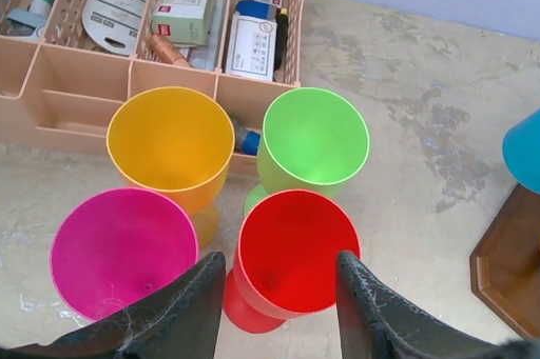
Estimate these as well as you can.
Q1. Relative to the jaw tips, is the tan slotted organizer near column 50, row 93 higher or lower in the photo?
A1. higher

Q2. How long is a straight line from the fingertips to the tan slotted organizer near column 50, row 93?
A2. 13.5 inches

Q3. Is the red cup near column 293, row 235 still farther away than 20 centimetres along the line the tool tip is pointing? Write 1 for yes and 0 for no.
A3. 0

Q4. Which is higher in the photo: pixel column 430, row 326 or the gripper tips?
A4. the gripper tips

